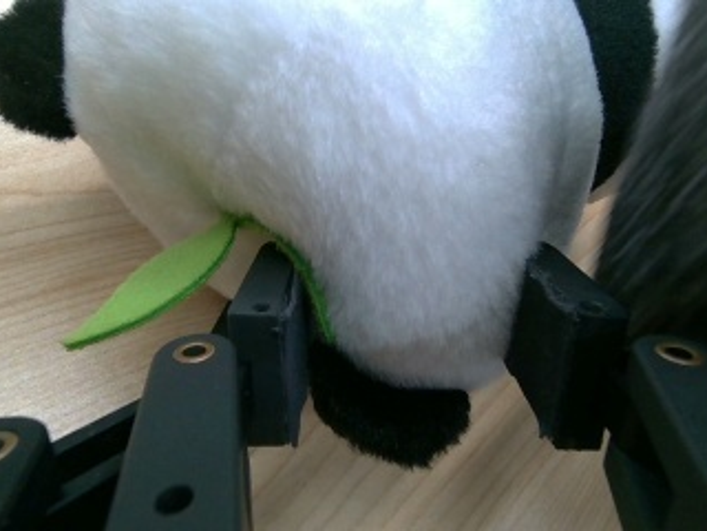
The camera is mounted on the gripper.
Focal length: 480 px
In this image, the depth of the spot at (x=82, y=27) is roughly 0.080 metres.
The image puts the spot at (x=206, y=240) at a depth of 0.090 metres.
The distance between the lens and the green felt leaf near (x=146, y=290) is 0.081 metres.
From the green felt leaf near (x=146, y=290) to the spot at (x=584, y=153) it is 0.083 metres.
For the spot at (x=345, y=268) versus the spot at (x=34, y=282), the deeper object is the spot at (x=34, y=282).
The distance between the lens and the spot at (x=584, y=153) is 0.089 metres.
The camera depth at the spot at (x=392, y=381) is 0.090 metres.
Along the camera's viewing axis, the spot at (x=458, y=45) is 0.076 metres out.
